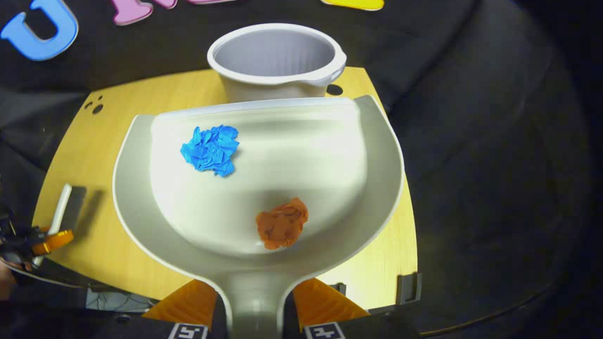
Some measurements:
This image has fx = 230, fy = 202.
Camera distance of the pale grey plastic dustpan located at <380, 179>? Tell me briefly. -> Close to 14.8 centimetres.
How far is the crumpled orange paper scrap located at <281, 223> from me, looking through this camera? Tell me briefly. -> About 14.5 centimetres from the camera.
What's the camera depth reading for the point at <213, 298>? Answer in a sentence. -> It's about 8.9 centimetres away.
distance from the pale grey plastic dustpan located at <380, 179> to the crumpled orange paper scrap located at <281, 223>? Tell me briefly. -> roughly 7.5 centimetres
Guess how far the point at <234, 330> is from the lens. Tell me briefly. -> 7.2 centimetres.
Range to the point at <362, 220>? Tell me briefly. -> About 13.8 centimetres.
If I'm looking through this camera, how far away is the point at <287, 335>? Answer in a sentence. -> I'd estimate 6.6 centimetres.
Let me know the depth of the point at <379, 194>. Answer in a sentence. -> The point at <379, 194> sits about 14.2 centimetres away.
